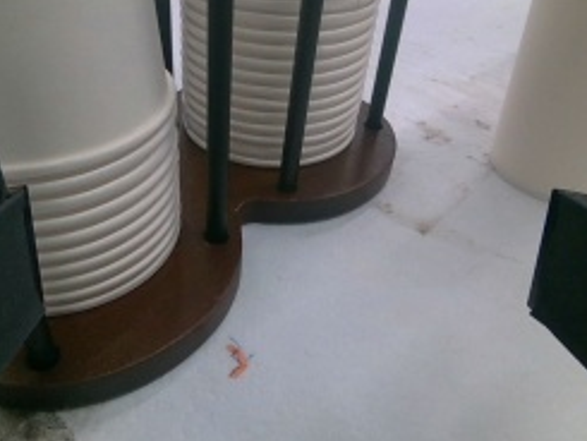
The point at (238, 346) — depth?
6.0 inches

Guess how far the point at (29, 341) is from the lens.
4.6 inches

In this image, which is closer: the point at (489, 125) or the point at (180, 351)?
the point at (180, 351)

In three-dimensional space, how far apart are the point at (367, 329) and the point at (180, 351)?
2.2 inches

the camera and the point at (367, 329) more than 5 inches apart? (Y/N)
Y

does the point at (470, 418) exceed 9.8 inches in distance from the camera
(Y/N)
N

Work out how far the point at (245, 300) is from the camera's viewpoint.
6.5 inches

